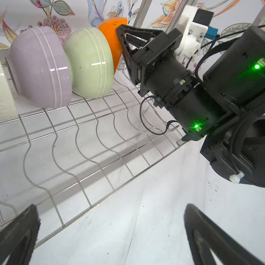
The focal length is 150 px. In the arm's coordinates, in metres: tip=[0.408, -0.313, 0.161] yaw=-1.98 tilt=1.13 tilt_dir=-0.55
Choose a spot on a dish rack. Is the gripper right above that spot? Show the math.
Dish rack: pixel (62, 137)
Going straight down, the gripper lands at: (78, 232)
Offset right in the image ≈ -0.049 m
Offset up in the image ≈ 0.137 m
Image right, in the arm's axes = (cos(yaw), sin(yaw)) = (cos(-1.98), sin(-1.98)) = (-0.398, -0.917)
Image up, in the arm's axes = (-sin(yaw), cos(yaw)) = (0.917, -0.398)
Move = offset right · image right + offset up · image up = -0.049 · (-0.398, -0.917) + 0.137 · (0.917, -0.398) = (0.145, -0.010) m
Goal = tip + move = (0.408, -0.313) + (0.145, -0.010) = (0.553, -0.323) m
Distance to move = √(0.145² + (-0.010)²) = 0.145 m
Lined up (within 0.02 m)? 0.145 ≥ 0.02, so no
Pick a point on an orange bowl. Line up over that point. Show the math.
Orange bowl: pixel (110, 34)
Going straight down, the gripper lands at: (78, 232)
Offset right in the image ≈ 0.002 m
Offset up in the image ≈ 0.264 m
Image right, in the arm's axes = (cos(yaw), sin(yaw)) = (cos(-1.98), sin(-1.98)) = (-0.398, -0.917)
Image up, in the arm's axes = (-sin(yaw), cos(yaw)) = (0.917, -0.398)
Move = offset right · image right + offset up · image up = 0.002 · (-0.398, -0.917) + 0.264 · (0.917, -0.398) = (0.241, -0.107) m
Goal = tip + move = (0.408, -0.313) + (0.241, -0.107) = (0.649, -0.420) m
Distance to move = √(0.241² + (-0.107)²) = 0.264 m
Lined up before the move (within 0.02 m)? 0.264 ≥ 0.02, so no
